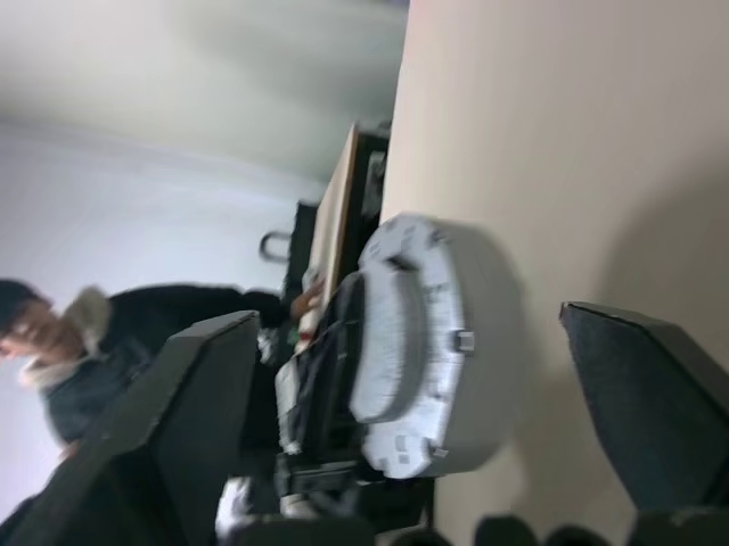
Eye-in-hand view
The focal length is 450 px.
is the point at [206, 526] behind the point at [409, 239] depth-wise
No
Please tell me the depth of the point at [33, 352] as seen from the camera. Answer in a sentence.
As far as I can tell, the point at [33, 352] is 908 millimetres from the camera.
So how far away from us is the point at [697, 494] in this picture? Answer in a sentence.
The point at [697, 494] appears at a camera distance of 64 millimetres.
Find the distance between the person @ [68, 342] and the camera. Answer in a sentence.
In this image, the depth of the person @ [68, 342] is roughly 946 millimetres.
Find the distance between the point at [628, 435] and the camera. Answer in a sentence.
The estimated depth of the point at [628, 435] from the camera is 79 millimetres.
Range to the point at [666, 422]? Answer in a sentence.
The point at [666, 422] lies at roughly 70 millimetres from the camera.
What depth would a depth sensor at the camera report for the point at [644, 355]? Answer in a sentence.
In camera coordinates, the point at [644, 355] has a depth of 76 millimetres.
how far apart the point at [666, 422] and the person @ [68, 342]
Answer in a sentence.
As the crow flies, the point at [666, 422] to the person @ [68, 342] is 1109 millimetres.
